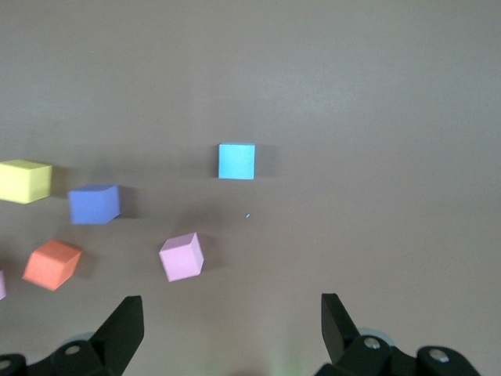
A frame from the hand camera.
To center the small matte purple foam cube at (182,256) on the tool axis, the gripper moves 11.3 centimeters to the left and 10.6 centimeters down.
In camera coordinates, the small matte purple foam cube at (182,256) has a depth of 54.7 centimeters.
